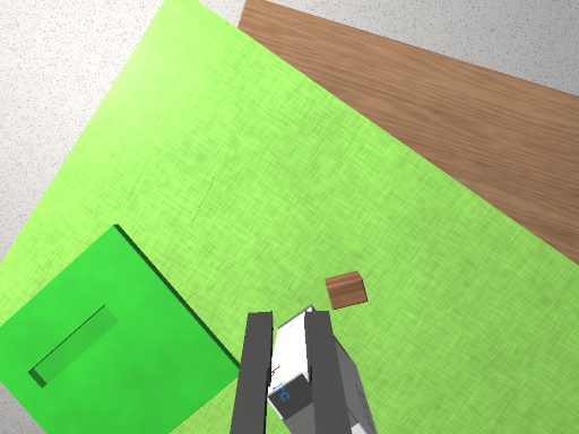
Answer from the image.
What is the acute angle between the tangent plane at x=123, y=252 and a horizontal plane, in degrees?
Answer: 0
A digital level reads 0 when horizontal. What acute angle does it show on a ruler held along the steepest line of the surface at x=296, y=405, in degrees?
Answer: 0
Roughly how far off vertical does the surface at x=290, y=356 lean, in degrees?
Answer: 0
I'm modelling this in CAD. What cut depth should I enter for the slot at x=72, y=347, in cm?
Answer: 0.7
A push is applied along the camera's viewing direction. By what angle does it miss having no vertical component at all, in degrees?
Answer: 86
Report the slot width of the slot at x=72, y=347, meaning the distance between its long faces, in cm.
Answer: 2.1
